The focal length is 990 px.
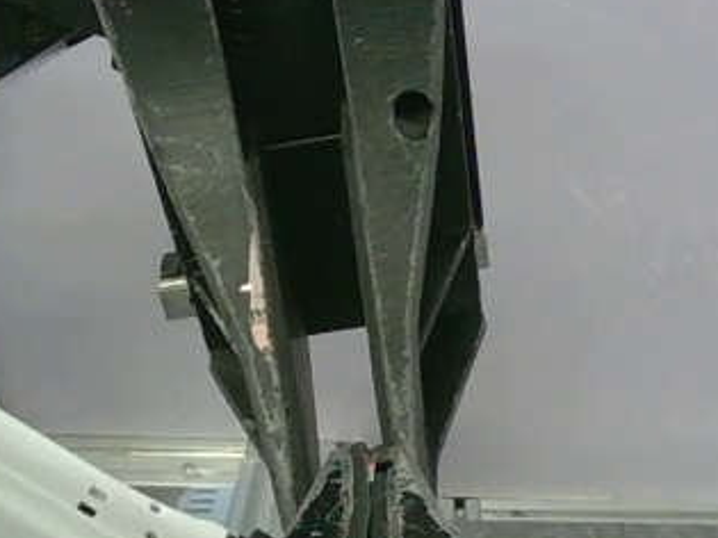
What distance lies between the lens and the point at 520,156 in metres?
0.651

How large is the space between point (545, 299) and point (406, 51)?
0.529 meters

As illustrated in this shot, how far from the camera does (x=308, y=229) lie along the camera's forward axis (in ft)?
0.724

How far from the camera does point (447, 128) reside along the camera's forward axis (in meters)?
0.210

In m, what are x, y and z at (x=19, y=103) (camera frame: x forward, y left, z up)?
(0.651, 0.218, 0.105)

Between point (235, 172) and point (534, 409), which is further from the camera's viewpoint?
point (534, 409)

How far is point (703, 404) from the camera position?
725 mm

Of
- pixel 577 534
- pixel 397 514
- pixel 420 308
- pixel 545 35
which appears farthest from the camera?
pixel 577 534

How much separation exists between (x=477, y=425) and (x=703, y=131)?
0.268m

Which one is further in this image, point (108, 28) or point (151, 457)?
point (151, 457)

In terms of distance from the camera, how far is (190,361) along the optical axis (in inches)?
28.72

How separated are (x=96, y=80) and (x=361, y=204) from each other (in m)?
0.497

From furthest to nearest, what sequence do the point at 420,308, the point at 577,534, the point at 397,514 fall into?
1. the point at 577,534
2. the point at 420,308
3. the point at 397,514

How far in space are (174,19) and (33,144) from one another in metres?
0.514

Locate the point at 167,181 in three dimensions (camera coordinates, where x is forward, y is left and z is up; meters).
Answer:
(0.186, 0.035, 0.016)

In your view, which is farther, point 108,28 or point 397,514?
point 108,28

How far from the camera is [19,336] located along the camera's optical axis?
0.729 metres

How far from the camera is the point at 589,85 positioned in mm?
629

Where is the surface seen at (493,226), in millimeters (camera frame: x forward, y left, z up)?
(673, -92, 28)

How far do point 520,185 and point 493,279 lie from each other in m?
0.071

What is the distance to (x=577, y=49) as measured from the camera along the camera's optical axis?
61.9 cm

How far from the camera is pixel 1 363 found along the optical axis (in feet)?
2.423

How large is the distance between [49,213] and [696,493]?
1.737 feet
